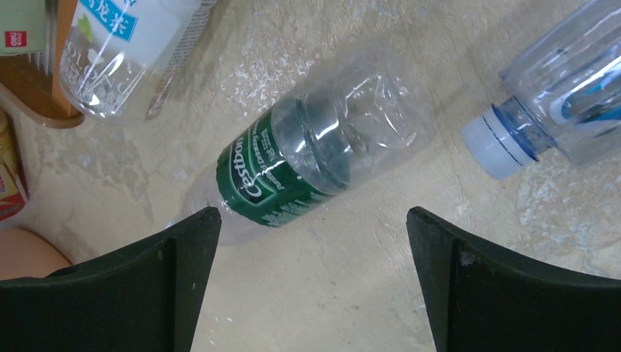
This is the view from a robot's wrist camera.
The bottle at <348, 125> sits 45 mm from the gripper's fingertips.
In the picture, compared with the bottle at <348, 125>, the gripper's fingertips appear lower.
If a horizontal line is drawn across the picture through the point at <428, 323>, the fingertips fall above it.
